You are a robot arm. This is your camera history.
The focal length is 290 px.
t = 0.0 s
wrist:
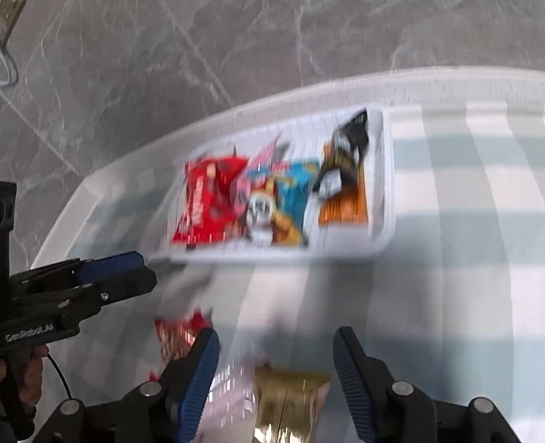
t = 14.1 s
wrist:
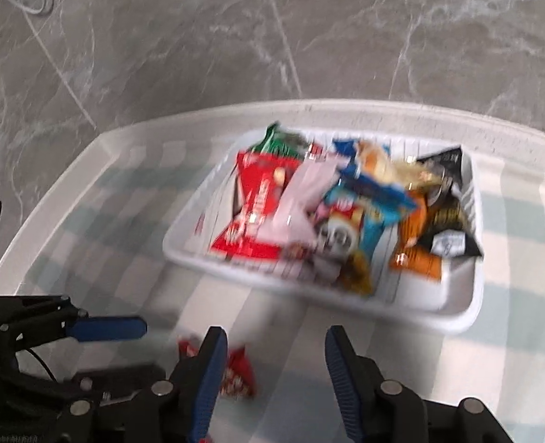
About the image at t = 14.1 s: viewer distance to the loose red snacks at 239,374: 173 mm.
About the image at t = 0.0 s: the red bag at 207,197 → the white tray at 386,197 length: 163 mm.
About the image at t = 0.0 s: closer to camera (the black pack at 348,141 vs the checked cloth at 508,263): The checked cloth.
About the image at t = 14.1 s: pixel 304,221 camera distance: 199 mm.
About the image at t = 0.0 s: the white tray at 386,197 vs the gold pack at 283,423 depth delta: 64 mm.
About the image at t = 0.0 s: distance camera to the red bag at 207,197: 273 mm.
